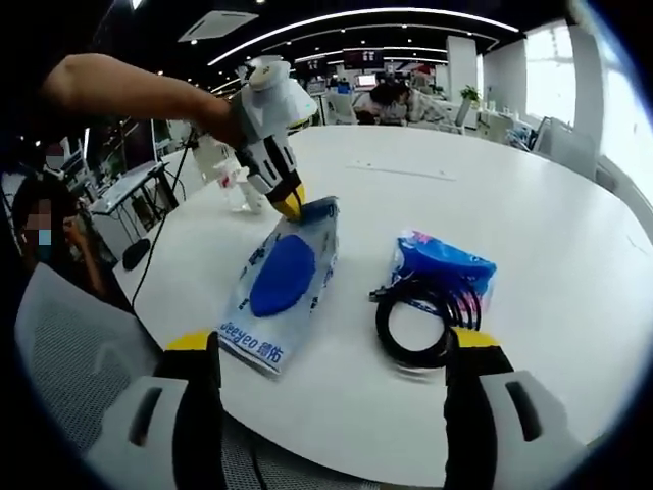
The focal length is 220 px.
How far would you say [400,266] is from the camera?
255mm

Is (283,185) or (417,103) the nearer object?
(283,185)

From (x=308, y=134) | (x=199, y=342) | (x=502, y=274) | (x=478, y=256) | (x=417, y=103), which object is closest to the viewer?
(x=199, y=342)

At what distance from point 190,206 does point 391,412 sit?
657 mm

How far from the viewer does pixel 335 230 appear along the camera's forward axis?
0.858 feet

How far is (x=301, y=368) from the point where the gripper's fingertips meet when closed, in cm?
10.6

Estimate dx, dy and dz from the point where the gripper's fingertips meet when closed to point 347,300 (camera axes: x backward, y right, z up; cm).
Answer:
(-12.3, 0.9, -1.7)

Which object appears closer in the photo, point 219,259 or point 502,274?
point 502,274

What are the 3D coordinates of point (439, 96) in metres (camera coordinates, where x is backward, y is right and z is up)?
(-3.899, 2.650, 3.515)

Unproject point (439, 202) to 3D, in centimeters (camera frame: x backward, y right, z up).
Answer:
(-38.8, 21.7, 7.5)

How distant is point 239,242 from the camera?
36.6 centimetres

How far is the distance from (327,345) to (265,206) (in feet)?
1.042

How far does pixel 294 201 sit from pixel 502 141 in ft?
10.270

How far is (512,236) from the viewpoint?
0.286m

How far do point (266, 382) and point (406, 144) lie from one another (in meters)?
0.796

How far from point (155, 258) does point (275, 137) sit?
386 mm

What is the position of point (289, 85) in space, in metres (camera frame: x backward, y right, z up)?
(-0.160, -0.039, 0.145)

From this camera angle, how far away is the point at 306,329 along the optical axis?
22.3 cm

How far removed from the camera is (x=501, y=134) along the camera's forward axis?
1932mm

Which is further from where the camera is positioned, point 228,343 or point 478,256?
point 478,256

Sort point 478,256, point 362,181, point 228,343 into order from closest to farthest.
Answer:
1. point 228,343
2. point 478,256
3. point 362,181

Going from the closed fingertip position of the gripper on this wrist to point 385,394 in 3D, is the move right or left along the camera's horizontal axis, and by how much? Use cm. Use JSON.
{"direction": "right", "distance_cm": 3.9}

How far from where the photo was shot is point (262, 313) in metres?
0.227

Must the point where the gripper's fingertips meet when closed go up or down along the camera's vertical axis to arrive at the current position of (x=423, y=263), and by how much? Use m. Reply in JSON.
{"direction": "up", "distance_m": 0.027}

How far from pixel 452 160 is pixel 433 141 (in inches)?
8.98

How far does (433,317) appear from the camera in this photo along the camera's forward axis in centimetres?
21.4

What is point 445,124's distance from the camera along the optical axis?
190.5 centimetres
